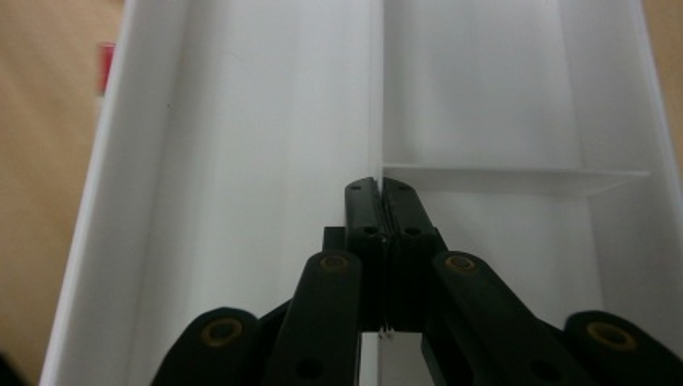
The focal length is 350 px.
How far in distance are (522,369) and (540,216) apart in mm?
153

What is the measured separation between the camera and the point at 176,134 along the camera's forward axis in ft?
0.610

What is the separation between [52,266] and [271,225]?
15.2 centimetres

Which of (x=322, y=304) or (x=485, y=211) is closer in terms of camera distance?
(x=322, y=304)

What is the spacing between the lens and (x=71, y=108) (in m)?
0.203

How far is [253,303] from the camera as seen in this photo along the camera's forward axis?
18.0cm

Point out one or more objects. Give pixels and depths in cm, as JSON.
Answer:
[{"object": "tray insert", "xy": [244, 161], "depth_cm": 18.5}]

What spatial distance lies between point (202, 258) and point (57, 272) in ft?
0.377

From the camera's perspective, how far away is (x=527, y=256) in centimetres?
17.9

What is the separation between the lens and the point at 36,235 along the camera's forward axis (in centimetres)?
21.5

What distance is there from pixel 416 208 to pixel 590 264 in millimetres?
138

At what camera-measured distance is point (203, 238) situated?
18.2cm

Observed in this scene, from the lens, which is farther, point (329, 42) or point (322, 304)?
point (329, 42)

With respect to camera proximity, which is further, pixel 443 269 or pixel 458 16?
pixel 458 16

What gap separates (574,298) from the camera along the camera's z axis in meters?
0.177

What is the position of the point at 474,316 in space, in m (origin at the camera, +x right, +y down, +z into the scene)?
(0.023, 0.021, 0.060)

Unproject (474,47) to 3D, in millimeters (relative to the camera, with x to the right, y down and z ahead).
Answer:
(73, -79, 190)

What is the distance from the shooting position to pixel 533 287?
0.178 meters
